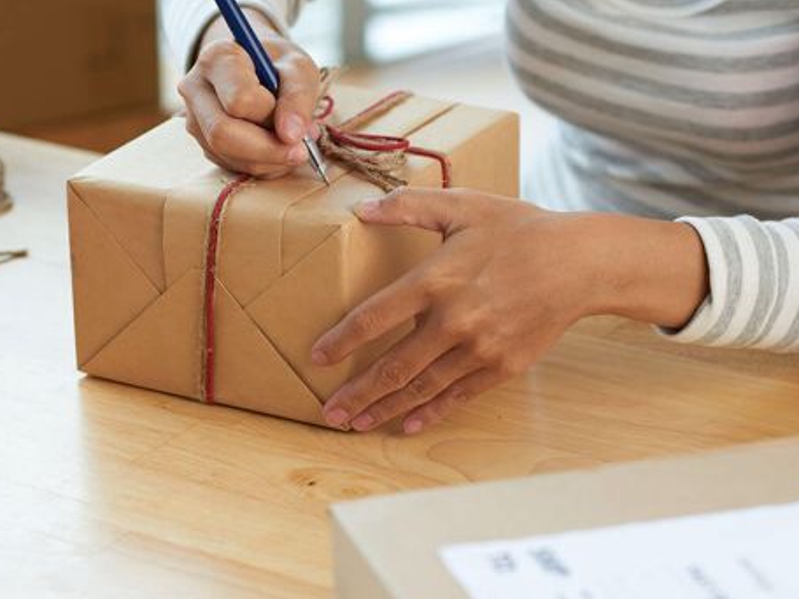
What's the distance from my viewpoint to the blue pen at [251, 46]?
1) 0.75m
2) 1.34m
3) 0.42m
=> 2
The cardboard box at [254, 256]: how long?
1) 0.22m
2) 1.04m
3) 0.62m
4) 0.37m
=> 1
